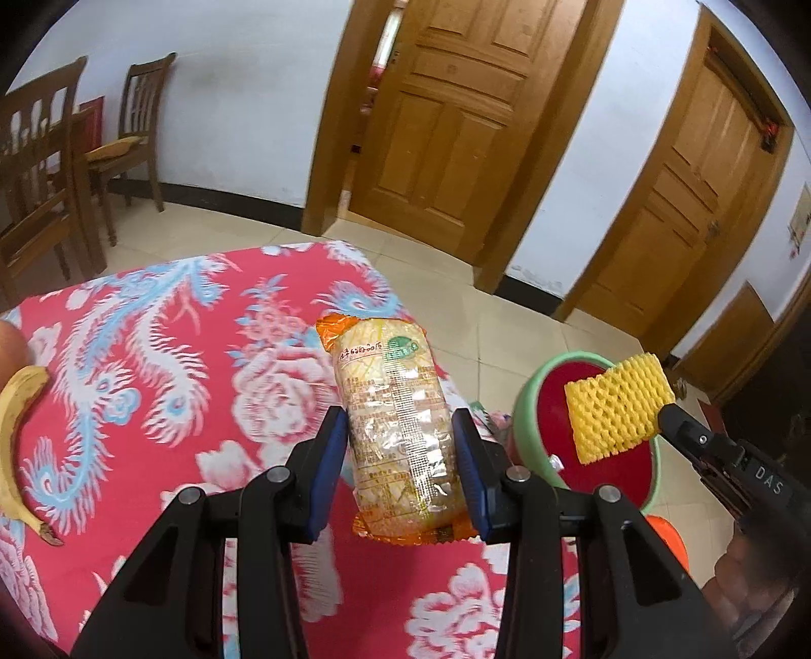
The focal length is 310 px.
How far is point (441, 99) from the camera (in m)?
1.140
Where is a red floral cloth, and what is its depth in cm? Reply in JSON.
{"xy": [190, 371], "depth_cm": 21.0}
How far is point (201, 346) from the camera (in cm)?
22.9
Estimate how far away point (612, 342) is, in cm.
154.0
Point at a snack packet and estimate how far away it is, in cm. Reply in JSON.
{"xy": [409, 497], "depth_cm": 9.7}
